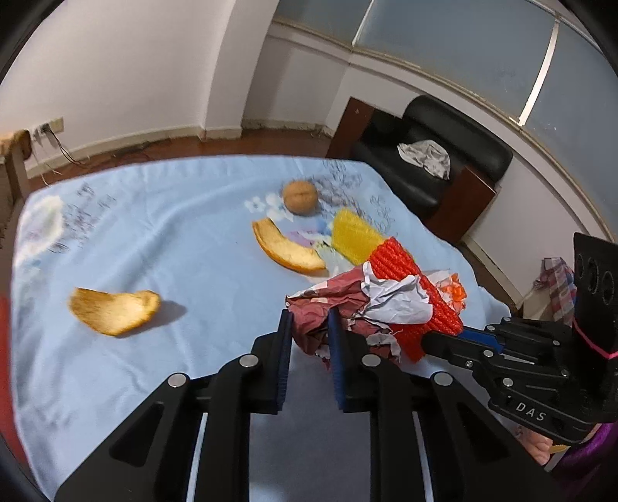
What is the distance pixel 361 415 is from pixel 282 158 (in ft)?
1.026

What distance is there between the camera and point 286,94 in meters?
1.664

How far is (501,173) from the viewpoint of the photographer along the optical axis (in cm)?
105.8

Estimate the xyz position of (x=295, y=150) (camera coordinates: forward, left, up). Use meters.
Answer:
(1.684, 0.109, 0.789)

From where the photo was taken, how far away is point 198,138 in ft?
4.503

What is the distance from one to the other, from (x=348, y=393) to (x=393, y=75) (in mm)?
2121

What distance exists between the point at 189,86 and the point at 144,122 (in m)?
0.366

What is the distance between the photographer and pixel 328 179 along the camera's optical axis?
1.068 feet

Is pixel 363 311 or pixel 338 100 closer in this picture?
pixel 363 311

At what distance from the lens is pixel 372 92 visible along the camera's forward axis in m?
1.671

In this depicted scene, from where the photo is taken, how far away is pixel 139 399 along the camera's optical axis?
9.4 centimetres

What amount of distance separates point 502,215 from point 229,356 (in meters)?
1.779

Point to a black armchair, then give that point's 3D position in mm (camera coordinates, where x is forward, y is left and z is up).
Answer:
(433, 166), at (1133, -688, 491)

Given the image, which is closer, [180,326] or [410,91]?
[180,326]

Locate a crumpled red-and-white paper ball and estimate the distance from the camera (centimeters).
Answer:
(355, 309), 12.7 centimeters

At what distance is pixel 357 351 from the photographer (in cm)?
8.7

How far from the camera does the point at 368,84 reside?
1.657 metres

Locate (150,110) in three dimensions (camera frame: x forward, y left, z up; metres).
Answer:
(1.025, 0.988, 0.896)

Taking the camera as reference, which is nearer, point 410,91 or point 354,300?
point 354,300
